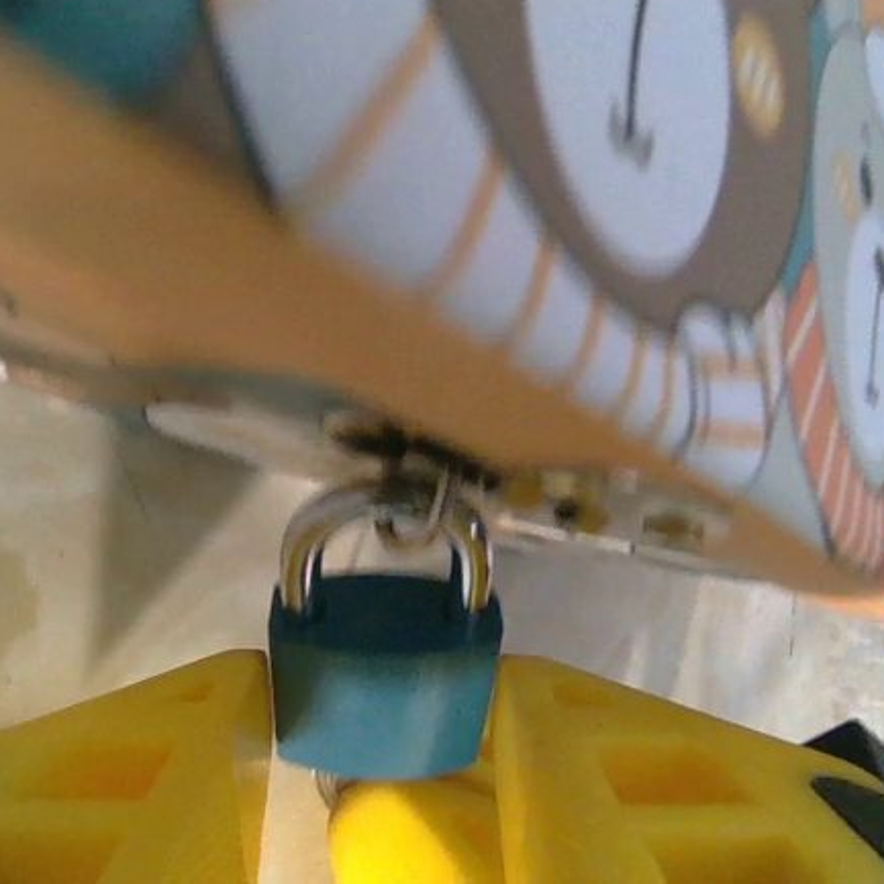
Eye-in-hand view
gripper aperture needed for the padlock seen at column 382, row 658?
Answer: In reality, the padlock seen at column 382, row 658 is 2.6 centimetres wide.
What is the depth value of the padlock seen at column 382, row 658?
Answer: The camera sees the padlock seen at column 382, row 658 at a depth of 8.6 centimetres.
